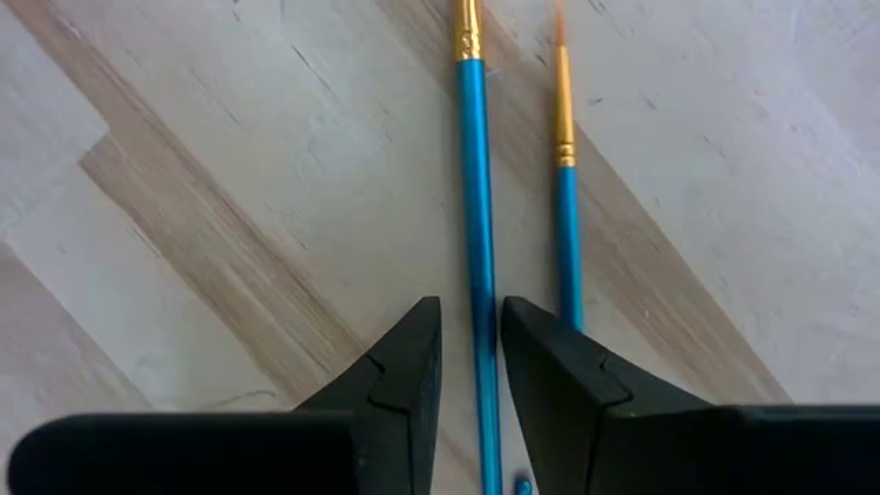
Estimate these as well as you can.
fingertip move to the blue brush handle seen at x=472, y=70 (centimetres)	left by 0, up by 6, forward by 1
